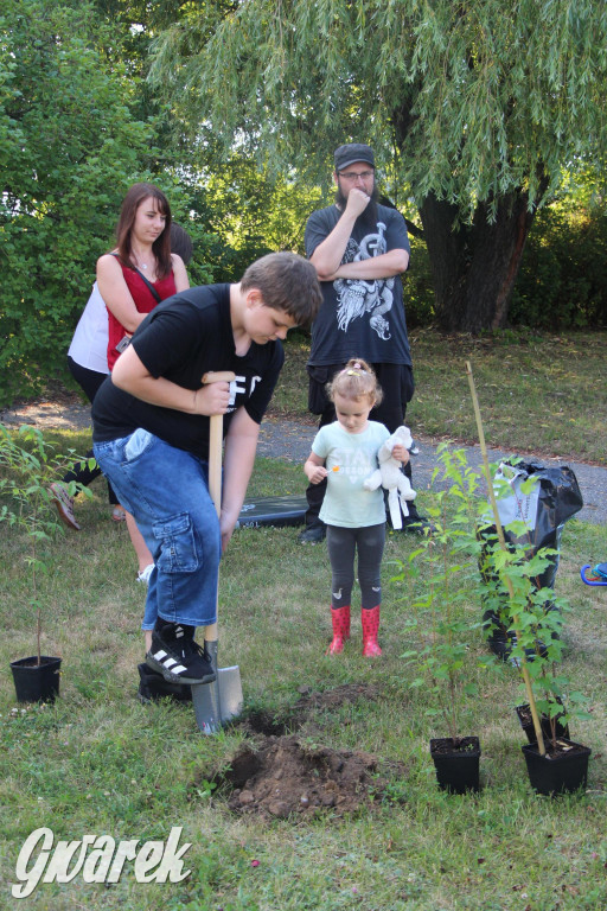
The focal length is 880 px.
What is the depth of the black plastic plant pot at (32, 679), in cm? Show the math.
Edge pixels: (10, 668), (60, 668)
Physical span ~ 19.7 cm
Span in pixels = 60 - 10 = 50 px
Depth = focal length * physical span / span in pixels = 880 * 19.7 / 50 = 346.7 cm
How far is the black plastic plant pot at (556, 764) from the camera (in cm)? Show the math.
Edge pixels: (522, 752), (591, 752)
Physical span ~ 21.6 cm
Span in pixels = 591 - 522 = 69 px
Depth = focal length * physical span / span in pixels = 880 * 21.6 / 69 = 275.5 cm
